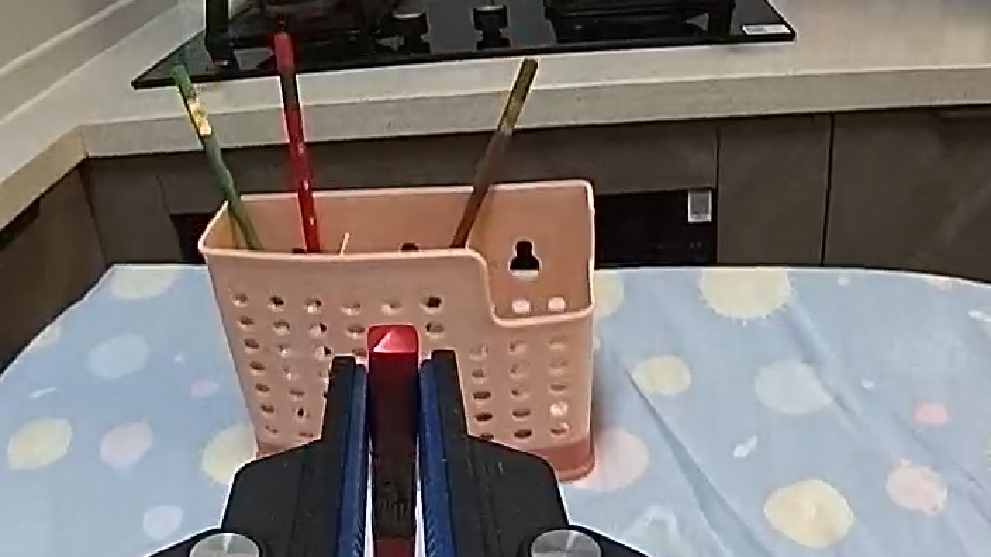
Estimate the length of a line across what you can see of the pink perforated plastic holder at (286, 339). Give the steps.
Real size ≈ 17.9 cm
Edge pixels: (225, 329), (591, 329)
Size in pixels = 591 - 225 = 366 px
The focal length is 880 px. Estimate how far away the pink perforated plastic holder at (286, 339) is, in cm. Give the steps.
Depth = focal length · real size / size in pixels = 880 · 17.9 / 366 = 43.0 cm
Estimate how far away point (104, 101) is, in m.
0.991
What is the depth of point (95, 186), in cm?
96.7
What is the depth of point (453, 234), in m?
0.446
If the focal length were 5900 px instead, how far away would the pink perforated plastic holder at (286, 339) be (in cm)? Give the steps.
Depth = focal length · real size / size in pixels = 5900 · 17.9 / 366 = 288.6 cm
